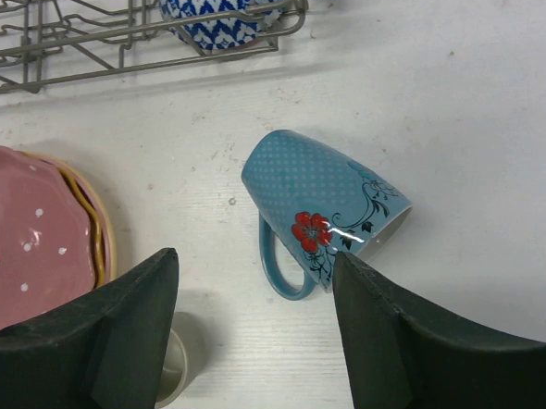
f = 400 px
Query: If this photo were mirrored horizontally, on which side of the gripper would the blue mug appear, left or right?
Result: left
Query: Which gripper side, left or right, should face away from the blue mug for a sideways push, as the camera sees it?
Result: left
